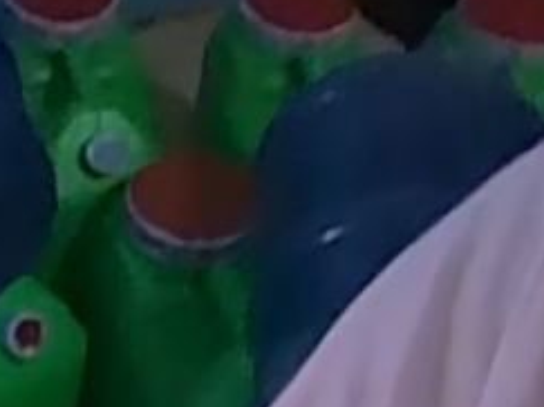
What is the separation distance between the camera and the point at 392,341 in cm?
28.9

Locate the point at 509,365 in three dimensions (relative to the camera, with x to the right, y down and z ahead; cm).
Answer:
(3.8, 2.6, 26.2)

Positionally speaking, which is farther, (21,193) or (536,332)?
(21,193)

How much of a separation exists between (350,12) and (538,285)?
1.826 meters

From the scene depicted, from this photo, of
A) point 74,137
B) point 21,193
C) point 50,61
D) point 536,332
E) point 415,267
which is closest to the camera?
point 536,332

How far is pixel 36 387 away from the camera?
56.57 inches

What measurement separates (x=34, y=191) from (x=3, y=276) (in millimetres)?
85

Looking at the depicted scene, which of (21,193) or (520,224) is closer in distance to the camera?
(520,224)

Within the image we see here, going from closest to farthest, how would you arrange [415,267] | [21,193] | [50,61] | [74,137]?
1. [415,267]
2. [21,193]
3. [74,137]
4. [50,61]

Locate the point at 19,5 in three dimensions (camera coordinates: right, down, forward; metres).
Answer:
(-0.310, -0.244, 1.931)

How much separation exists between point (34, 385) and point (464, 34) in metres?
0.747

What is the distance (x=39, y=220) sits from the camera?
56.89 inches

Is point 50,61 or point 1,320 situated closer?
point 1,320

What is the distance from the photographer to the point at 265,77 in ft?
6.382

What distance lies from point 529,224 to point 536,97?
1.785 m

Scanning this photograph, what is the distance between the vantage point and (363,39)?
207.3 centimetres

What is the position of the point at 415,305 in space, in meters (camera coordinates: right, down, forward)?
(0.025, 0.018, 0.289)

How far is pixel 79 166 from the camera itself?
169.9 centimetres

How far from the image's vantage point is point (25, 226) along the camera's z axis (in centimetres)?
139.2

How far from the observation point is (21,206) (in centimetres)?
137.2

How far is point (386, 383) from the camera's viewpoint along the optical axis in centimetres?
28.4
